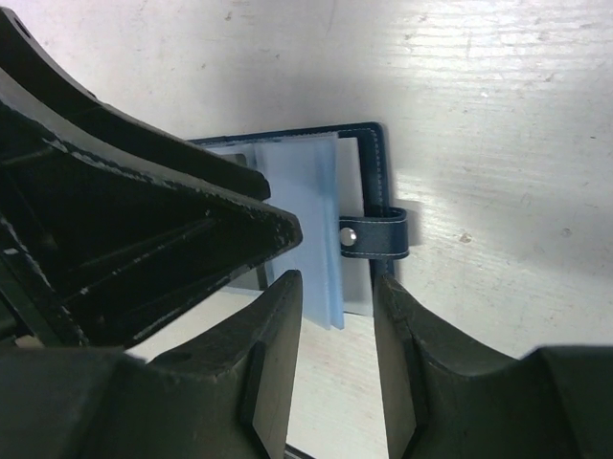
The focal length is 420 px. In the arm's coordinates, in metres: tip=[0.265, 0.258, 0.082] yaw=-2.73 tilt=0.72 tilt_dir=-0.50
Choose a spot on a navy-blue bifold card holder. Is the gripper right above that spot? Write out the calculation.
Navy-blue bifold card holder: at (321, 164)
Going straight down, the gripper lands at: (400, 229)
Offset right in the image: about -0.044 m
Offset up in the image: about 0.028 m
Image right, in the arm's axes = (cos(yaw), sin(yaw)) = (cos(-2.73), sin(-2.73)) = (-0.916, -0.400)
Image up, in the arm's axes = (-sin(yaw), cos(yaw)) = (0.400, -0.916)
Move = offset right * image right + offset up * image up = -0.044 * (-0.916, -0.400) + 0.028 * (0.400, -0.916) = (0.052, -0.008) m
Target = tip + move = (0.265, 0.258) + (0.052, -0.008) = (0.317, 0.250) m
Distance to move = sqrt(0.052^2 + (-0.008)^2) = 0.053 m
Lined up (within 0.02 m)? 0.053 >= 0.02, so no
